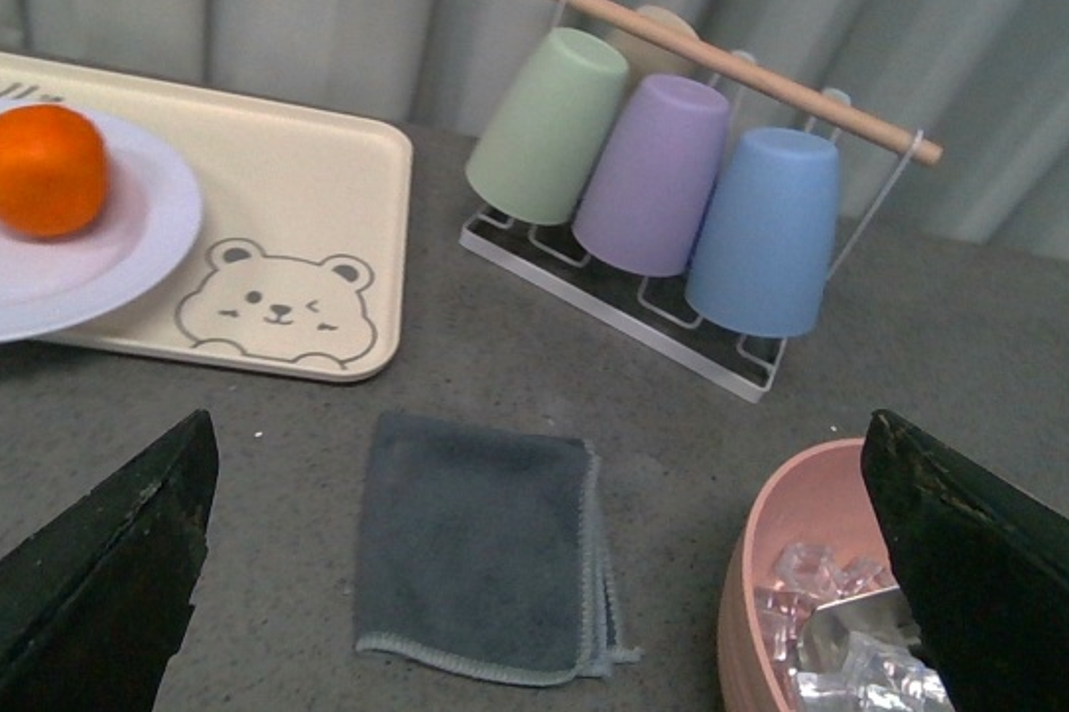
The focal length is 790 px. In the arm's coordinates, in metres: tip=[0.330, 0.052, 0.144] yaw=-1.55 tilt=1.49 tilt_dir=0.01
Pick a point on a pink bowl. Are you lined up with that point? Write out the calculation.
Pink bowl: at (812, 602)
Going straight down, the gripper lands: below the image
Offset right in the image ≈ 0.192 m
Offset up in the image ≈ 0.126 m
Image right, in the arm's axes = (cos(yaw), sin(yaw)) = (cos(-1.55), sin(-1.55)) = (0.021, -1.000)
Image up, in the arm's axes = (-sin(yaw), cos(yaw)) = (1.000, 0.021)
Move = offset right × image right + offset up × image up = 0.192 × (0.021, -1.000) + 0.126 × (1.000, 0.021) = (0.130, -0.189) m
Target = tip + move = (0.330, 0.052) + (0.130, -0.189) = (0.460, -0.137) m
Distance to move = √(0.130² + (-0.189)²) = 0.229 m
Lined up (within 0.02 m)? 0.229 ≥ 0.02, so no
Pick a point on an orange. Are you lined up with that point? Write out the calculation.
Orange: at (40, 168)
Going straight down, the gripper lands: below the image
Offset right in the image ≈ -0.213 m
Offset up in the image ≈ 0.309 m
Image right, in the arm's axes = (cos(yaw), sin(yaw)) = (cos(-1.55), sin(-1.55)) = (0.021, -1.000)
Image up, in the arm's axes = (-sin(yaw), cos(yaw)) = (1.000, 0.021)
Move = offset right × image right + offset up × image up = -0.213 × (0.021, -1.000) + 0.309 × (1.000, 0.021) = (0.305, 0.219) m
Target = tip + move = (0.330, 0.052) + (0.305, 0.219) = (0.635, 0.271) m
Distance to move = √(0.305² + 0.219²) = 0.375 m
Lined up (within 0.02 m)? 0.375 ≥ 0.02, so no
